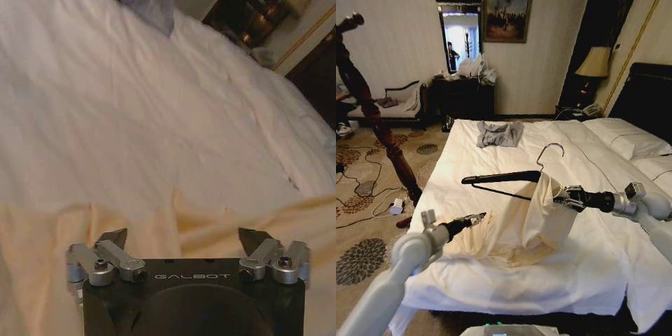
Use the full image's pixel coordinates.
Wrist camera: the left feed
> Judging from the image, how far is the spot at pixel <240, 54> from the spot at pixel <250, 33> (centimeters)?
109.4 cm
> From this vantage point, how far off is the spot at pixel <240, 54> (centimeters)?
154.0 cm
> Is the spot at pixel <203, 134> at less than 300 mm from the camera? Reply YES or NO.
NO
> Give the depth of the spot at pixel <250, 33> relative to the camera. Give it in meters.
2.427 m
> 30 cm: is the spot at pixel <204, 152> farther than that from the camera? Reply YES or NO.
YES
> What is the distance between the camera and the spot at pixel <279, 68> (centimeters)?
239.5 cm
